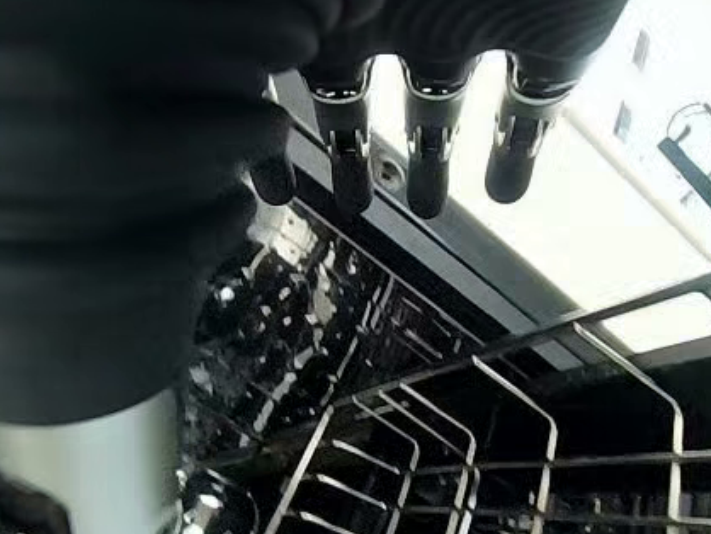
Operator: Am I right that the spot at pixel (152, 456) is closer to the camera than the spot at pixel (143, 272), or not?
Robot: no
Operator: What's the distance to the spot at pixel (7, 300) from the camera position? In cm, please.
Robot: 5.6
Operator: Given the spot at pixel (51, 356) and the spot at pixel (153, 432), return the one farther from the camera.
Robot: spot at pixel (153, 432)
